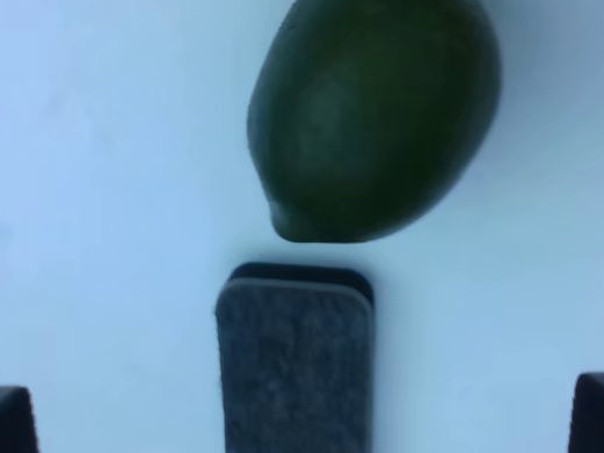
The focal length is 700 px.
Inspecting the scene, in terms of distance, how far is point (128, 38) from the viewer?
208mm

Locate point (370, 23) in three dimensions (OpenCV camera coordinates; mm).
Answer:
(14, -43, 151)

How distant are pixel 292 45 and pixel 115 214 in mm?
99

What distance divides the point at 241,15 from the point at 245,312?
8.9cm

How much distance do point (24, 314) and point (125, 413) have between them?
0.169ft

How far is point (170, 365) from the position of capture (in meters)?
0.247

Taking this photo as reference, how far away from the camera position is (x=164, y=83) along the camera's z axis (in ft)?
0.692

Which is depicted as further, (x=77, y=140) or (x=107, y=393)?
(x=107, y=393)

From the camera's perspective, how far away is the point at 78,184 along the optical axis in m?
0.227

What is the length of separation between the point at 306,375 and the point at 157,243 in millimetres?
65

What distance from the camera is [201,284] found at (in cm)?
23.3

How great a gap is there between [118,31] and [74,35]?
0.014 meters

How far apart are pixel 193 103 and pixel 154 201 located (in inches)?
1.38

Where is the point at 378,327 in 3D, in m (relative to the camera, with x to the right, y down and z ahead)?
(0.025, 0.033, 0.228)

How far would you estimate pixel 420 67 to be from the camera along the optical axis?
5.92 inches

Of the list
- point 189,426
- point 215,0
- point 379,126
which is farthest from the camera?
point 189,426

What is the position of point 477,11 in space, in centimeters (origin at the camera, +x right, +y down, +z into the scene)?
(4.0, -4.9, 16.4)

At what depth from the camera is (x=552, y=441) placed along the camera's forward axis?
0.235 metres

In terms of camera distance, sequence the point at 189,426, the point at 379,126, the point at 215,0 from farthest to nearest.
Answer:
1. the point at 189,426
2. the point at 215,0
3. the point at 379,126

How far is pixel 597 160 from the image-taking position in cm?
20.2

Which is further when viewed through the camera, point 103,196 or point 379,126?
point 103,196

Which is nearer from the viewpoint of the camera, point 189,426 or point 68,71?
point 68,71

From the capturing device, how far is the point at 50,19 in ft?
0.686
